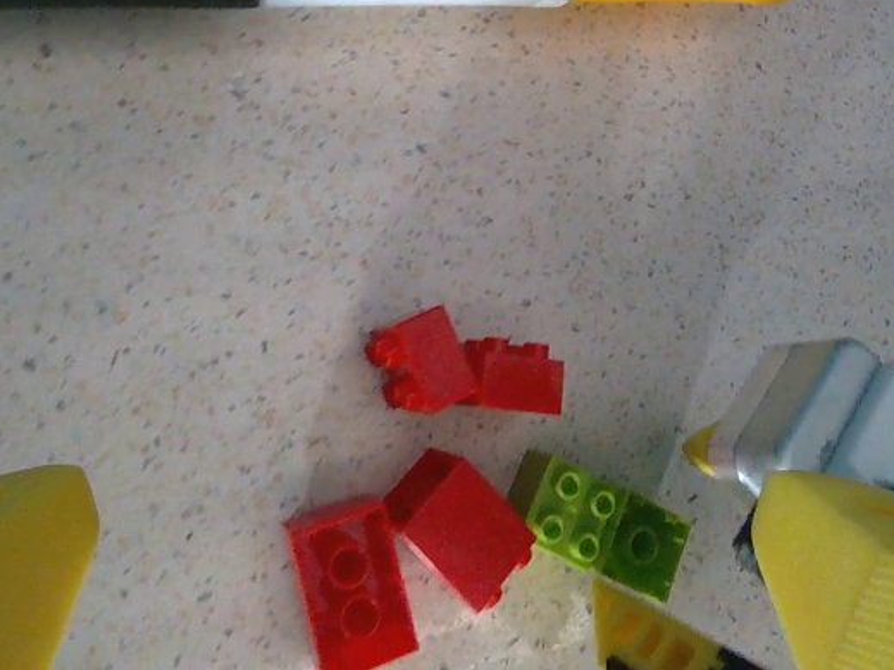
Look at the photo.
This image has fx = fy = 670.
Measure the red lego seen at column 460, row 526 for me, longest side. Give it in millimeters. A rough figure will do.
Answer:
47
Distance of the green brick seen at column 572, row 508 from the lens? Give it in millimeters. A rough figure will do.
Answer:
241
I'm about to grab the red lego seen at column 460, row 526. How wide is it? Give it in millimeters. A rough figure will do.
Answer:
31
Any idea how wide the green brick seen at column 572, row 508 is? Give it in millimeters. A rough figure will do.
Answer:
40
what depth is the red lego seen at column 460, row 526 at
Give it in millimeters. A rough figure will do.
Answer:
214
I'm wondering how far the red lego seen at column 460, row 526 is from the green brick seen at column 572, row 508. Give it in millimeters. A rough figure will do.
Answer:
51
